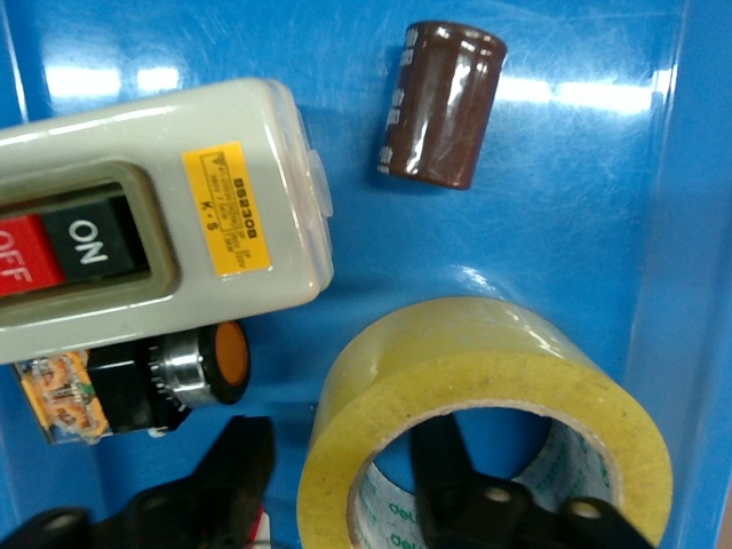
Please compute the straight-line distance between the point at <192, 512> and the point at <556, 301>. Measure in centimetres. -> 13.6
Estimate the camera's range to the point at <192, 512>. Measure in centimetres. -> 9.7
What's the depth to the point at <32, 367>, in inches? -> 5.6
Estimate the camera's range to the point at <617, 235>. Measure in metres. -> 0.158
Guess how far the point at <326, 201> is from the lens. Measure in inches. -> 5.8
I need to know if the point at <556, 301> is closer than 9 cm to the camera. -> no
